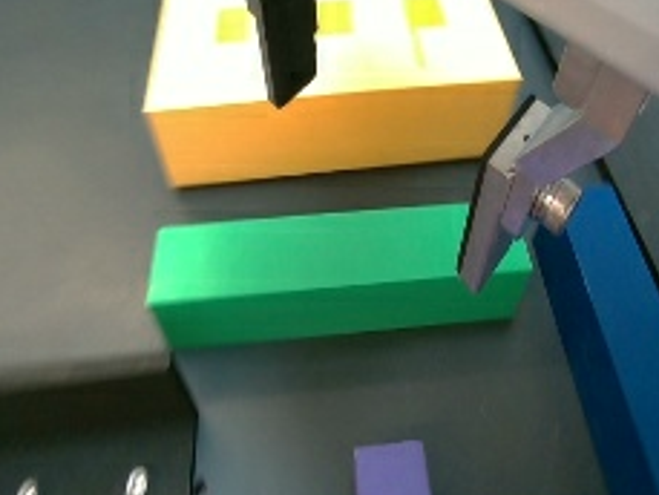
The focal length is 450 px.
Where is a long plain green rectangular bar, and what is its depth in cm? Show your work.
Pixel: (366, 269)
Endpoints: (149, 290), (528, 256)
Size in the image = sqrt((528 - 149)^2 + (290 - 256)^2) = 381 px
Real size ≈ 19.7 cm
Depth = focal length * real size / size in the image = 450 * 19.7 / 381 = 23.3 cm
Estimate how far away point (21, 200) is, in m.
0.300
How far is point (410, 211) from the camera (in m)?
0.252
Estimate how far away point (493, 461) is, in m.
0.227
